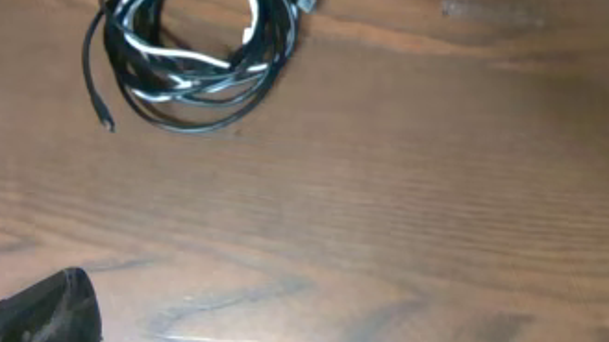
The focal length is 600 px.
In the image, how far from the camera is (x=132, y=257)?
45.5cm

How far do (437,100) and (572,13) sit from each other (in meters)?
0.13

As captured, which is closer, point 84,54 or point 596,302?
point 596,302

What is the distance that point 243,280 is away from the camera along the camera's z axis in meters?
0.44

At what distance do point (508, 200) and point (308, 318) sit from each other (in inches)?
6.53

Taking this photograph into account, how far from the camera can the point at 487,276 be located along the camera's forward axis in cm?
42.4

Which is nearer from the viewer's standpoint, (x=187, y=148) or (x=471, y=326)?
(x=471, y=326)

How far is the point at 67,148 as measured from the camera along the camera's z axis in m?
0.47

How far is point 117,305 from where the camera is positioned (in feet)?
1.48

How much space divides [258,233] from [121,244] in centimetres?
9.8

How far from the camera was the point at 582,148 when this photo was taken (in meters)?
0.43

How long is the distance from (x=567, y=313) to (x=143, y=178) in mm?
321

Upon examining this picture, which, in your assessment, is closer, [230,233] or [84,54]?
[230,233]

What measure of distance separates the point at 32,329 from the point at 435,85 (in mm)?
397

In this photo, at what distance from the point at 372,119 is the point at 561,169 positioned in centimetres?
14.6

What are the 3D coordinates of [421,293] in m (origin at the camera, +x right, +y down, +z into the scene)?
(0.083, 0.086, 0.428)

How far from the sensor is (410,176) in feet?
1.45

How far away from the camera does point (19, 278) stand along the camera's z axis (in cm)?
46.2

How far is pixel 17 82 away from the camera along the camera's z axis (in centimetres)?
48.6

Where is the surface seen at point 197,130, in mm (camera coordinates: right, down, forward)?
(-78, -31, 461)

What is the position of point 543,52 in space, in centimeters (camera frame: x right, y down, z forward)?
(18.6, -9.2, 44.3)
